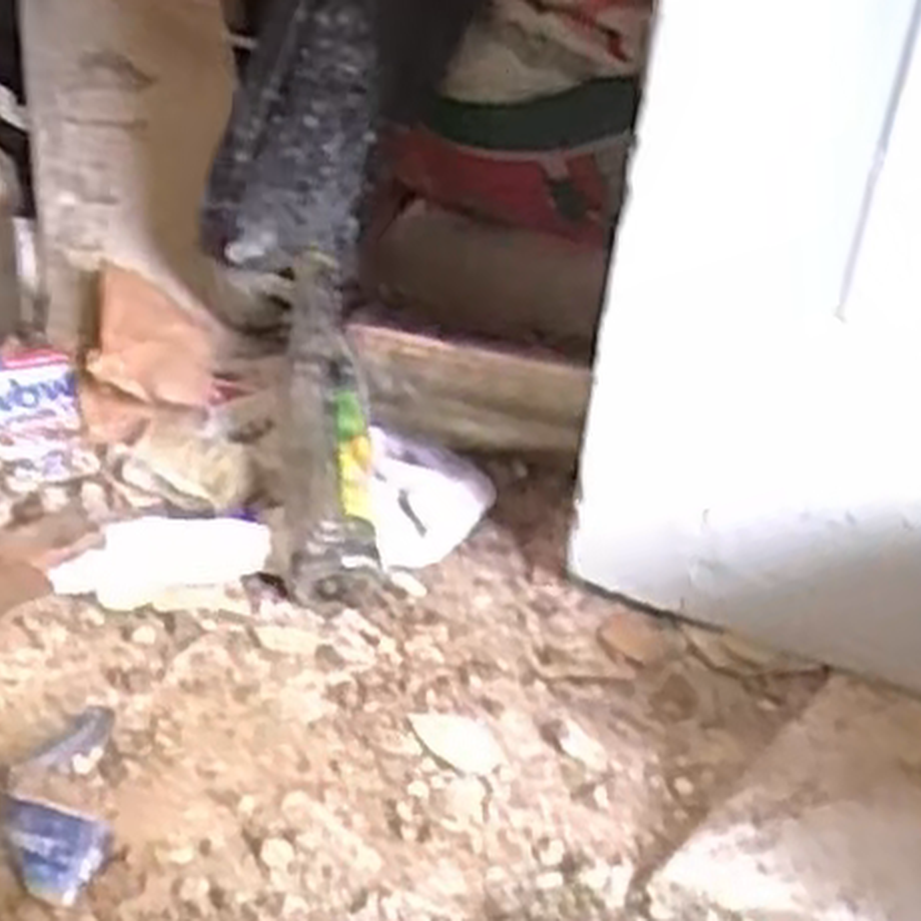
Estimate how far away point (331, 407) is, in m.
0.94
